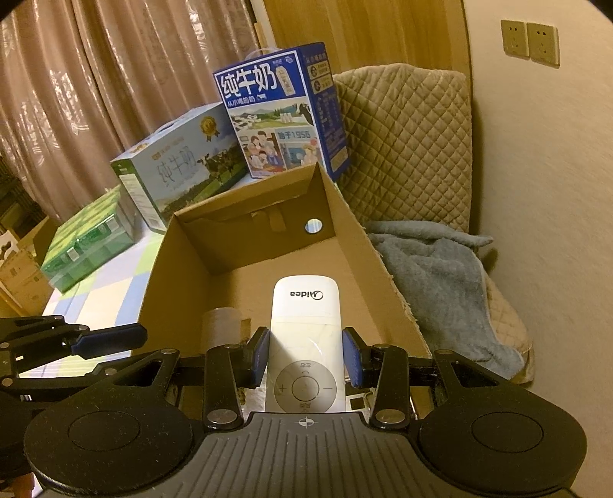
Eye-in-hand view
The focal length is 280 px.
Q: in the picture how much farther away the point at (225, 39) is than the point at (316, 343)
Use cm. Roughly is fine.
A: 89
Q: in the picture how much farther away the point at (356, 165) is than the point at (366, 305)
Use cm. Roughly is fine.
A: 30
Q: in the picture how much farther away the point at (240, 53) is than the point at (261, 69)
Use cm. Roughly is fine.
A: 68
Q: At what distance from the camera does the point at (490, 131) appear, in cm? Roughly is fine.
A: 59
